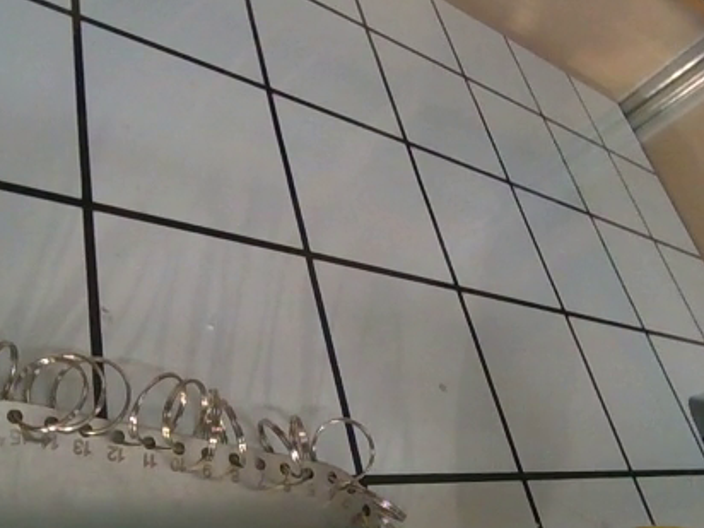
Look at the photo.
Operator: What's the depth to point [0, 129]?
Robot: 23 cm
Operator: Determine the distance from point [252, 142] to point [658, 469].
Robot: 29 cm
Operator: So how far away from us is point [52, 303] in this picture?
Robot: 20 cm
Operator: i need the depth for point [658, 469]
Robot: 40 cm
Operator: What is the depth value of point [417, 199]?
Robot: 38 cm
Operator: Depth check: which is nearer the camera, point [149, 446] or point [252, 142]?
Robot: point [149, 446]
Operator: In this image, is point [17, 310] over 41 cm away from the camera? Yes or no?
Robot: no
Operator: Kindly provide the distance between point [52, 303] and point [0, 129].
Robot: 7 cm
